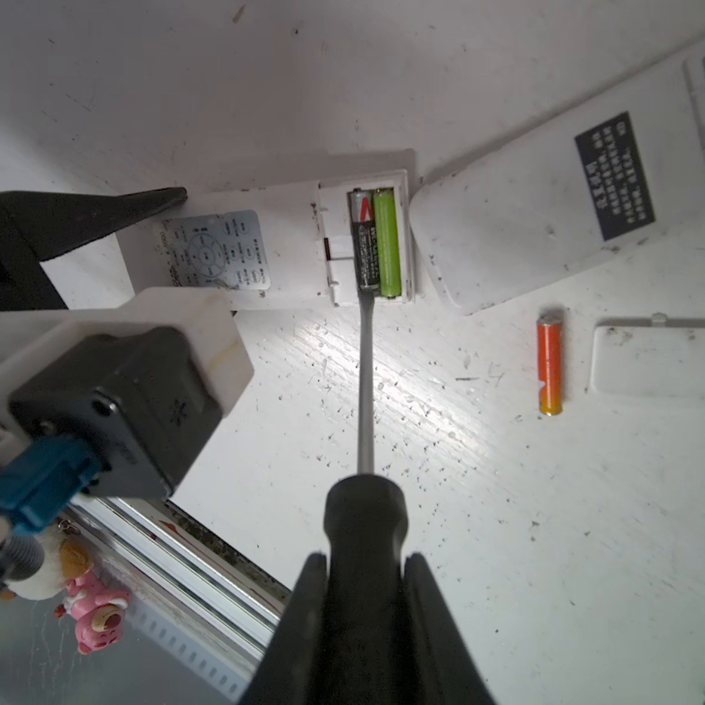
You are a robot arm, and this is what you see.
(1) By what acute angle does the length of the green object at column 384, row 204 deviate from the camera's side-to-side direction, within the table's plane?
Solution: 85 deg
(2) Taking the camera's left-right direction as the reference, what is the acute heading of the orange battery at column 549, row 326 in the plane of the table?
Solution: 82 deg
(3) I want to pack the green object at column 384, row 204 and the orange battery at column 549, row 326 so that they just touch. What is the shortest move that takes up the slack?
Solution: 6 cm
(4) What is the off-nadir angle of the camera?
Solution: 28 deg
